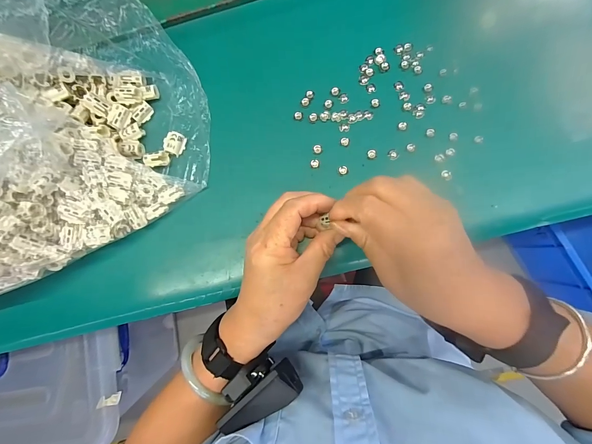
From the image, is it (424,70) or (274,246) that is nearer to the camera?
(274,246)

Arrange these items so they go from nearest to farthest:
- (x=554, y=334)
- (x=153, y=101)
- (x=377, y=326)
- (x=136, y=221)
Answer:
(x=554, y=334), (x=136, y=221), (x=153, y=101), (x=377, y=326)

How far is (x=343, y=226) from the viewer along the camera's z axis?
0.213 metres

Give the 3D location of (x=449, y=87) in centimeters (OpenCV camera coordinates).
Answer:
(15.1, -13.2, 28.7)

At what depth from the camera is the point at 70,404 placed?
2.129 feet

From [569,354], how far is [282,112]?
304 mm

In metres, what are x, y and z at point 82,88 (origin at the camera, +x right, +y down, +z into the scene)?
(-0.212, -0.133, 0.291)

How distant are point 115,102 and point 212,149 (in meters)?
0.106

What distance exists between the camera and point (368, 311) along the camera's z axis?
424mm

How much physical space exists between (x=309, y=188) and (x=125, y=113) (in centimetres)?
20.1

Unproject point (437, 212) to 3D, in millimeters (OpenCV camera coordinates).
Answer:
(87, -6, 180)

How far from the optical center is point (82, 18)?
24.8 centimetres

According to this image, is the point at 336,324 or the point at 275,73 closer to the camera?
the point at 275,73

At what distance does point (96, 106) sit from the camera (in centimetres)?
28.6

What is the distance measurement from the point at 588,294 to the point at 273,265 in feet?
3.034

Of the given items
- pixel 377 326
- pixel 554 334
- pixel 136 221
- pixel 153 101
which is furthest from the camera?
pixel 377 326

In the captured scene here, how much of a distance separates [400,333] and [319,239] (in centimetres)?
24.0

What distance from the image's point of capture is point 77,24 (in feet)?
0.808

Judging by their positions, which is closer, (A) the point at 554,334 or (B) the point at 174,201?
(A) the point at 554,334

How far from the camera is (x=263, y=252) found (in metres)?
0.214

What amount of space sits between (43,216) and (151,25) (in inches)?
7.83

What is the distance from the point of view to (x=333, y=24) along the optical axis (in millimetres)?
310

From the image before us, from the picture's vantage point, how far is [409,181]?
0.633 feet
